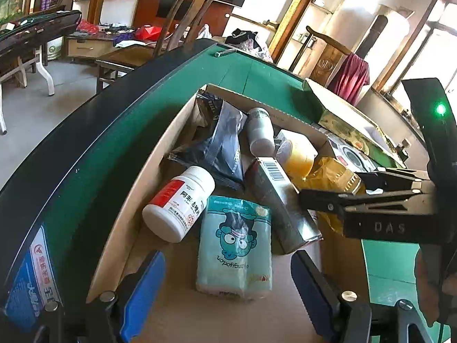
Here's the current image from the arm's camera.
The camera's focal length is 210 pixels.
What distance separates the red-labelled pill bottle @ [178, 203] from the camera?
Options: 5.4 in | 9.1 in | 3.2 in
5.4 in

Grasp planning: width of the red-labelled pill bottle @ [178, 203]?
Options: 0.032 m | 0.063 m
0.032 m

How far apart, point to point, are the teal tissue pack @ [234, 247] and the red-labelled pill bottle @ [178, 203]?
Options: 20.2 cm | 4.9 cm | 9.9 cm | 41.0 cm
4.9 cm

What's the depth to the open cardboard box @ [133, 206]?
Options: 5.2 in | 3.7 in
5.2 in

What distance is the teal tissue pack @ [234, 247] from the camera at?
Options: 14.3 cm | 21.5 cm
14.3 cm

